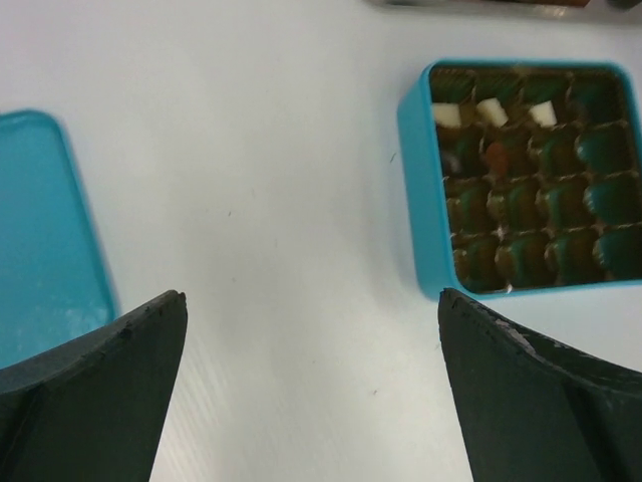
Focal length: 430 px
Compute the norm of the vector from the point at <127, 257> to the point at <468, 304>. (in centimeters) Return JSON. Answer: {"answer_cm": 27.2}
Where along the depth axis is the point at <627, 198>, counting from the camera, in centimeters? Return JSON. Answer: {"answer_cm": 35.0}
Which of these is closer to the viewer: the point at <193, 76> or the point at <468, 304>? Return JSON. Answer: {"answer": "point at <468, 304>"}
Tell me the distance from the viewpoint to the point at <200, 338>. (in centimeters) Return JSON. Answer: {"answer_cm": 32.0}
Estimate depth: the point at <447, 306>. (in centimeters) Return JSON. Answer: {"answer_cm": 13.5}
